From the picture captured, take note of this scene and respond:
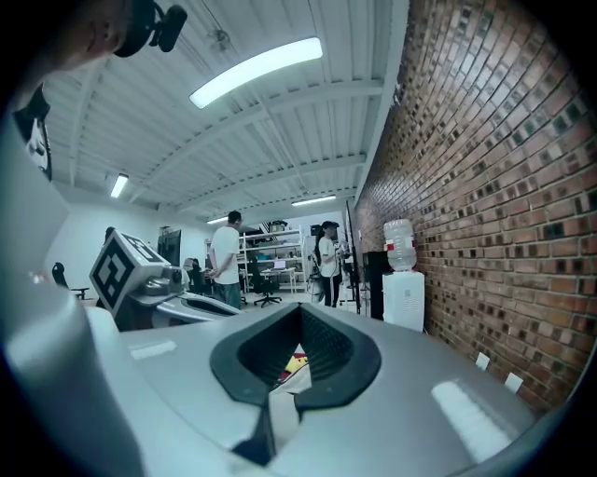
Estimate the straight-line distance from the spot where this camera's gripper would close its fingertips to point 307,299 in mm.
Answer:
3457

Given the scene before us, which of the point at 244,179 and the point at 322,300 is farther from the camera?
the point at 244,179

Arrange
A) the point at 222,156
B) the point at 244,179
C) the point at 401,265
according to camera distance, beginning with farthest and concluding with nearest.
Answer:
the point at 244,179 > the point at 222,156 > the point at 401,265

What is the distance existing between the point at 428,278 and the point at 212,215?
561.8 cm

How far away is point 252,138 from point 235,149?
390 millimetres

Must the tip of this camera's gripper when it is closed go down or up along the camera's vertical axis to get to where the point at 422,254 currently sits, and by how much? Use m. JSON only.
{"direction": "down", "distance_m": 0.119}

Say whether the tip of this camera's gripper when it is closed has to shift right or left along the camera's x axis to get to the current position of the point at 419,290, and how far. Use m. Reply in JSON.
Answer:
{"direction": "right", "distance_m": 0.915}

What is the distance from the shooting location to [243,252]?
14.462 feet

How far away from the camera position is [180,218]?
367.7cm

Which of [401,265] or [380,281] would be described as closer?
[401,265]

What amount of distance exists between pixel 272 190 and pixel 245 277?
278.8cm

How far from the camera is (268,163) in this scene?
2.497 metres

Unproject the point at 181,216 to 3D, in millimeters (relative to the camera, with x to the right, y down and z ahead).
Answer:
(-3918, -621, 3718)

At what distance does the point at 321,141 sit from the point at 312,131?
0.869 ft

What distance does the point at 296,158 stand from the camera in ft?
8.054

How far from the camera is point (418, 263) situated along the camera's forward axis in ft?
3.633

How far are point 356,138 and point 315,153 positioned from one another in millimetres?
761

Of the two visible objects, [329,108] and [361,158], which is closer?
[329,108]

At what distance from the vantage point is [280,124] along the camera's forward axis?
5.407ft

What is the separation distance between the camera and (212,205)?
393.2 cm

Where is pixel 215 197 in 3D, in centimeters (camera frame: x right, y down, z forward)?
(-217.1, -97.3, 314.7)

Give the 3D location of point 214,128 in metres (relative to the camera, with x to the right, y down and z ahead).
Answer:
(-1.168, -1.426, 1.409)

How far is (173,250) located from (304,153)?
2887 millimetres

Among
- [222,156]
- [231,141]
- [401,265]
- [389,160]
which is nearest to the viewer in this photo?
[401,265]

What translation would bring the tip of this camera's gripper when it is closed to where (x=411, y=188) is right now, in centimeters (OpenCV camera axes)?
(101.5, -48.8, 96.6)

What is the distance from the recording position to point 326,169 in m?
2.528

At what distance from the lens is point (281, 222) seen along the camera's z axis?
440.1 cm
